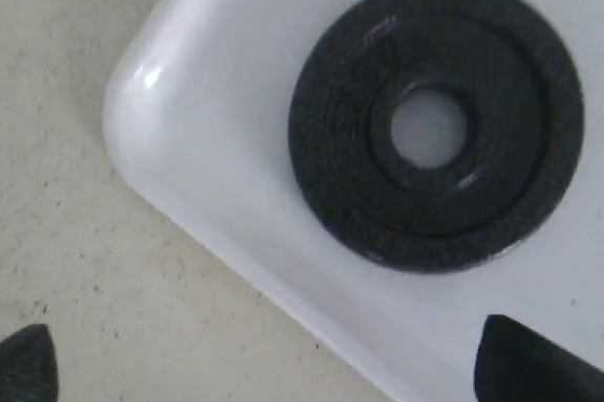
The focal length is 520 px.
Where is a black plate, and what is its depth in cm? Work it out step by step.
Position in the image: (435, 126)
Endpoints: (289, 130), (583, 130)
Size in pixels = 583 − 289 = 294 px
True size ≈ 9.2 cm
Distance from the camera = focal length × true size / size in pixels = 520 × 9.2 / 294 = 16.3 cm
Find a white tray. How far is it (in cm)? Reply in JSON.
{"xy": [238, 157], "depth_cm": 18.8}
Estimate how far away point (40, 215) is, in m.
0.20
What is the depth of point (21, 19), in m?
0.20
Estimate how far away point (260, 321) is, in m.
0.19
